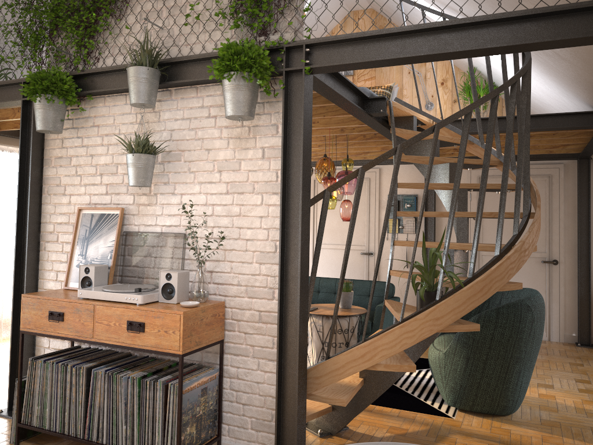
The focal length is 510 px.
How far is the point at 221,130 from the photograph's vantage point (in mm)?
3288

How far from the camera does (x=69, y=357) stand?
328 cm

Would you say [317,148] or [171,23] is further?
[317,148]

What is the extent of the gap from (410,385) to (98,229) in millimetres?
3054

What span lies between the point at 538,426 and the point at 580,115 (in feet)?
8.77

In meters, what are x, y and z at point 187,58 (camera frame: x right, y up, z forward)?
(-0.70, 0.92, 3.30)

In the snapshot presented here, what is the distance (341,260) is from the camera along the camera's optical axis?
7.87 m

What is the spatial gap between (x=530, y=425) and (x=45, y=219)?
12.9ft

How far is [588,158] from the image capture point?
6467 millimetres

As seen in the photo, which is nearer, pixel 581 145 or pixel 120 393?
pixel 120 393

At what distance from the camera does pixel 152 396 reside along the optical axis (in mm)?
2859

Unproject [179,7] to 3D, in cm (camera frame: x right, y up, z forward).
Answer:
(-78, 129, 344)

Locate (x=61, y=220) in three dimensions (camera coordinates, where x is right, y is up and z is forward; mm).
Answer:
(-1753, -147, 3821)

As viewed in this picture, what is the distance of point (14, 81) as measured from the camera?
156 inches

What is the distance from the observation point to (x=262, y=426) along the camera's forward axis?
10.1 ft

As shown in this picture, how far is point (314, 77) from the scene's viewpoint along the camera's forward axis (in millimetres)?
3139

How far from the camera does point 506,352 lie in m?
3.83

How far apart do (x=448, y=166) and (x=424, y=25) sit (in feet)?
5.64

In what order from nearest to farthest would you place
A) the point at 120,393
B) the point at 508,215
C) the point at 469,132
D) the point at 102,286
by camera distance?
the point at 120,393 → the point at 102,286 → the point at 508,215 → the point at 469,132

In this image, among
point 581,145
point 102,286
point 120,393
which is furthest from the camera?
point 581,145

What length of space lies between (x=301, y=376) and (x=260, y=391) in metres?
0.32

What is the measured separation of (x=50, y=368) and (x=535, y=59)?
4.46 meters

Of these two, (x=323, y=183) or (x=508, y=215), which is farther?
(x=323, y=183)
